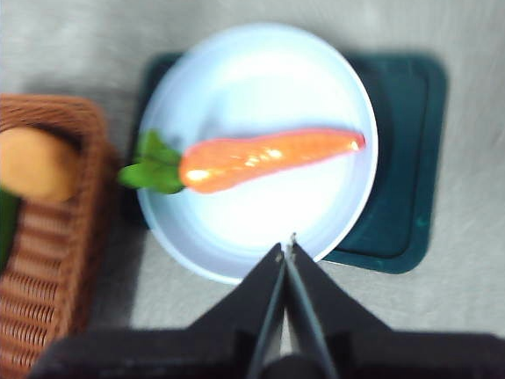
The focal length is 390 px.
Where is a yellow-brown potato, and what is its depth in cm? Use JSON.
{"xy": [33, 164], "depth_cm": 31.7}
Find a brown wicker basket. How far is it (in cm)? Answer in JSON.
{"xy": [42, 258], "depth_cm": 37.0}
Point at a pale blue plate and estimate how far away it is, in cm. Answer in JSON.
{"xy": [263, 64], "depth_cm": 32.0}
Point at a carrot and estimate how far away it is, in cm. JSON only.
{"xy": [263, 156], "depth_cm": 28.7}
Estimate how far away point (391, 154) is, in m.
0.291
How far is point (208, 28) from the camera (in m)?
0.363
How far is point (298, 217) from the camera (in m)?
0.305
